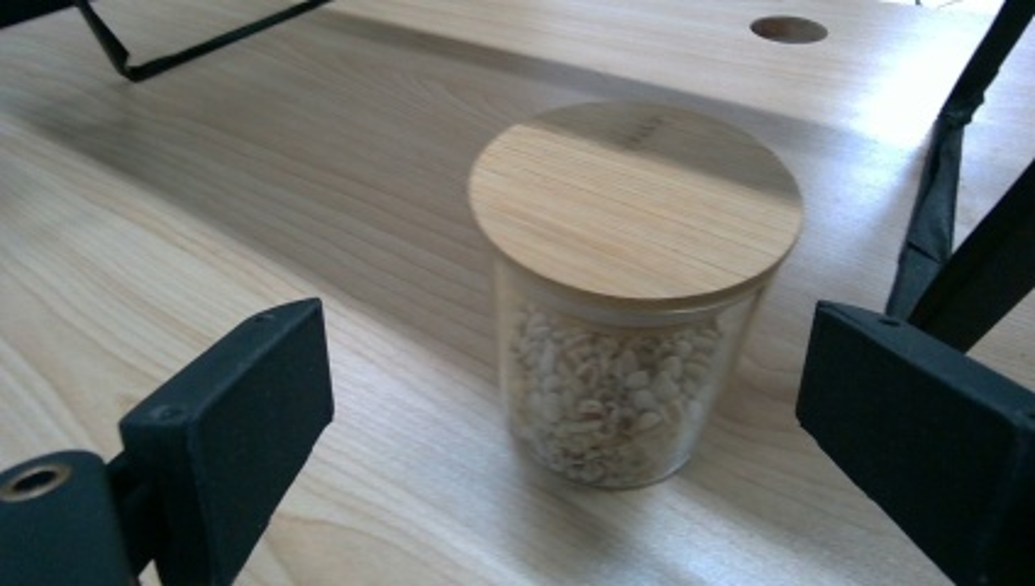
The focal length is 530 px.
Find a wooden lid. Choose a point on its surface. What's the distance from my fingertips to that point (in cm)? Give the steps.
Where the fingertips would meet: at (558, 323), depth ≈ 11.2 cm
Wooden lid: at (633, 201), depth ≈ 10.6 cm
Ahead = object depth - fingertip depth = 10.6 - 11.2 = -0.6 cm
Right of the fingertips ≈ 1.5 cm
Down from the fingertips ≈ -2.5 cm
Total distance = √(ahead² + right² + down²) = √((-0.6)² + 1.5² + (-2.5)²) = 3.0 cm
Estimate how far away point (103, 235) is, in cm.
23.9
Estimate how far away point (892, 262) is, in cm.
20.7
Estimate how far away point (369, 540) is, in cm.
14.3
